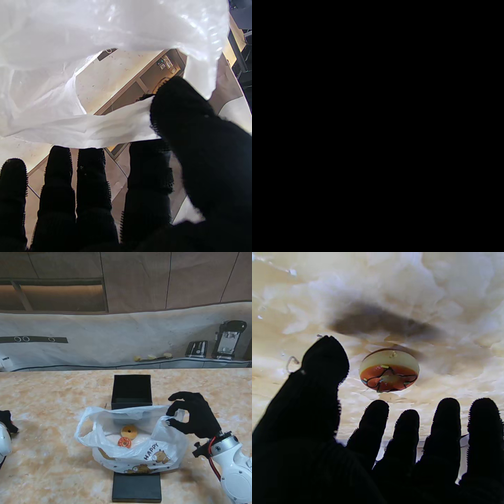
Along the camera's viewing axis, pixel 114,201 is 58.3 cm out.
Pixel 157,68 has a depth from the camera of 93.4 cm.
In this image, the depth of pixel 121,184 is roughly 60.8 cm.
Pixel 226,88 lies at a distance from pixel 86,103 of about 97.5 cm.
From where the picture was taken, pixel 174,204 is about 71.3 cm away.
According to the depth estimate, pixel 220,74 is 119.4 cm from the camera.
